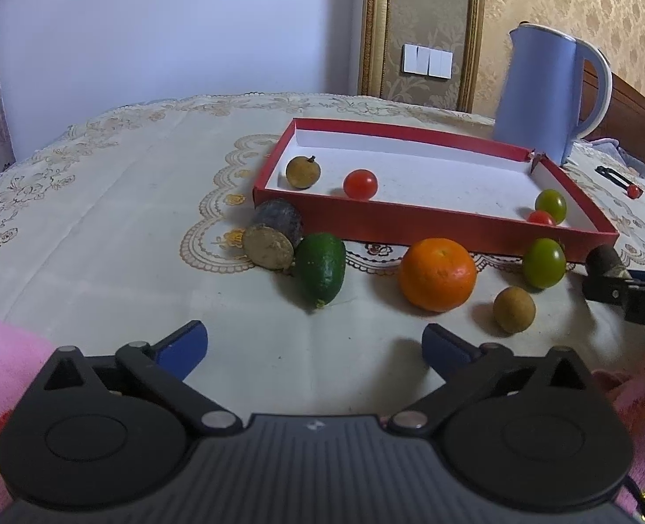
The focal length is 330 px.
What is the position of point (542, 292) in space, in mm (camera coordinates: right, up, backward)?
(151, -23, -188)

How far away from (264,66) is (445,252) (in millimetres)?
881

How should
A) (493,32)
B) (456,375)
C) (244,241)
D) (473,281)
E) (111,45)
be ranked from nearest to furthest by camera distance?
(456,375) < (473,281) < (244,241) < (111,45) < (493,32)

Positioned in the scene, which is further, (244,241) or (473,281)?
(244,241)

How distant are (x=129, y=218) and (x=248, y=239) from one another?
12.4 centimetres

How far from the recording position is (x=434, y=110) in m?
0.601

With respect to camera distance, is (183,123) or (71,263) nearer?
(71,263)

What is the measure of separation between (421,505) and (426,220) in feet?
0.594

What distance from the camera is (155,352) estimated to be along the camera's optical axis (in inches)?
3.80

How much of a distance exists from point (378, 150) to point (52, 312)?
1.122 ft

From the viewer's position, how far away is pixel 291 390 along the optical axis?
13.2cm

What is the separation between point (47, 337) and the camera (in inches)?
5.17

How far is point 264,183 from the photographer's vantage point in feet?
0.733

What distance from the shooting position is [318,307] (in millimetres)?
171

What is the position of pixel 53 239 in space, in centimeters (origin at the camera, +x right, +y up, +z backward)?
(-22.1, 1.5, -20.1)

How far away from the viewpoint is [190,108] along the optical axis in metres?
0.505

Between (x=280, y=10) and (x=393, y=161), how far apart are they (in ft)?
2.408

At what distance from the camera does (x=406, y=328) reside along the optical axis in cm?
16.2

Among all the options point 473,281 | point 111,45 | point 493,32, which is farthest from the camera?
point 493,32

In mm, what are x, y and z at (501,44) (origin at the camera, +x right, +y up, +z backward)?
(629, 743, -822)

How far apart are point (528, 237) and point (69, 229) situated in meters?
0.360

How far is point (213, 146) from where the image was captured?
0.357 meters

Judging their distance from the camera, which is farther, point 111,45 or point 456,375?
point 111,45
